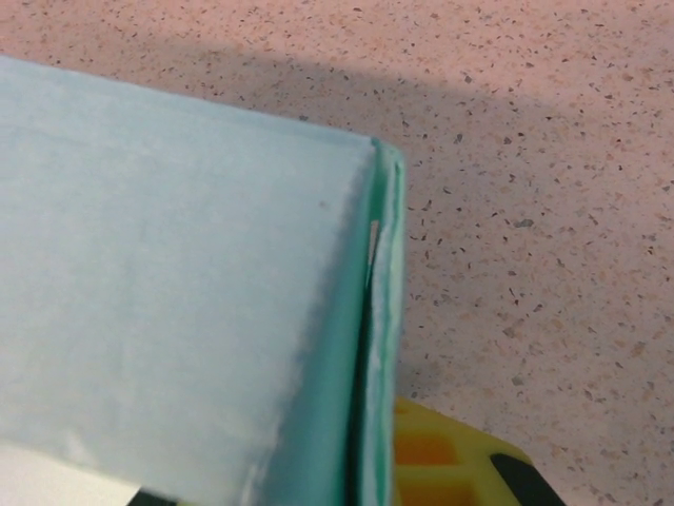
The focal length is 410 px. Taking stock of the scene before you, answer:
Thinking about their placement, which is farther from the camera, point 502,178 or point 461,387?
point 502,178

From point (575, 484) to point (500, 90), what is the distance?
0.520ft

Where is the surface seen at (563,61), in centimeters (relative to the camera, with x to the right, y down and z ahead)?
(10.2, -8.9, 18.5)

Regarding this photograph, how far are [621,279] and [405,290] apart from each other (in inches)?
3.15

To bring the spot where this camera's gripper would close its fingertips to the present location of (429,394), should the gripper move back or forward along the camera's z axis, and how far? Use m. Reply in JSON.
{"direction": "forward", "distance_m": 0.056}

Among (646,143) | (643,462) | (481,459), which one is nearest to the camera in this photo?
(481,459)

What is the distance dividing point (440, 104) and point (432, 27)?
4.6 centimetres

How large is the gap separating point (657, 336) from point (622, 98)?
0.333 feet

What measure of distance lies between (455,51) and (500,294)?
11.9 cm

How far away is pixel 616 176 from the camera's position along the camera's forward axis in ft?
0.54

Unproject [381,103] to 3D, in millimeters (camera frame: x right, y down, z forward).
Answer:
(20, -71, 191)

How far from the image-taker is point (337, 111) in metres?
0.19

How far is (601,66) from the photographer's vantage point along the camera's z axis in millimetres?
181

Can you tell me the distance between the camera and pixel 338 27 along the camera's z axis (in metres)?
0.21

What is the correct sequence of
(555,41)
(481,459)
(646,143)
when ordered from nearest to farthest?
(481,459)
(646,143)
(555,41)

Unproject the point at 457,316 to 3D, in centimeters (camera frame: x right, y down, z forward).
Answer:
(4.5, 2.3, 15.6)

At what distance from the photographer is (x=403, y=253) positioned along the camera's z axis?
16.4 centimetres

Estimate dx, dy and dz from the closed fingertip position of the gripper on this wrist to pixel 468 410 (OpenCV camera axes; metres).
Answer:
(0.045, 0.020, 0.053)

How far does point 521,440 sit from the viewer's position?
14.0 centimetres

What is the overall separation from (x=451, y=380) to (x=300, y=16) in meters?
0.19

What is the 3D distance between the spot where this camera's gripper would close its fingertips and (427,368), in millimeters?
67

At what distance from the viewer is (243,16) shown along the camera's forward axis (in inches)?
8.70

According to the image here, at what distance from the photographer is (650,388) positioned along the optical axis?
0.459ft

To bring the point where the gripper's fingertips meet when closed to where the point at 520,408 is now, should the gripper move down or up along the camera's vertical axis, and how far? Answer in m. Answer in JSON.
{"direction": "down", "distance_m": 0.018}

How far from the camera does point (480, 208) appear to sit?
0.17 meters

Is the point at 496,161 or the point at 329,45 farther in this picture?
the point at 329,45

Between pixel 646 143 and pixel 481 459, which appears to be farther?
pixel 646 143
